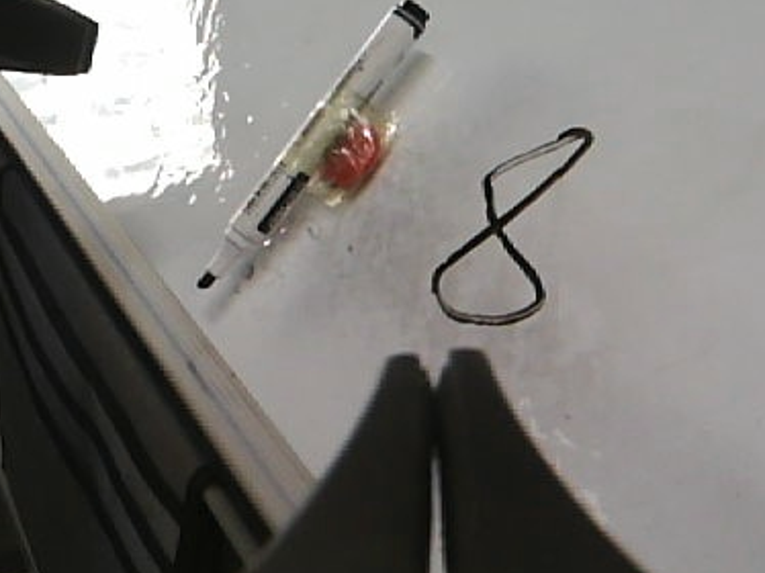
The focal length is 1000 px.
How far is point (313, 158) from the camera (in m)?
0.390
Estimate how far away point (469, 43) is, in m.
0.402
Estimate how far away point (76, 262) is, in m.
0.491
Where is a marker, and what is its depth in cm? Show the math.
Location: (254, 224)
Edge pixels: (208, 285), (417, 6)
Size in pixels = sqrt((417 - 208)^2 + (285 - 6)^2) = 349 px
Real size: about 14.2 cm
Depth = focal length * real size / size in pixels = 1000 * 14.2 / 349 = 40.7 cm
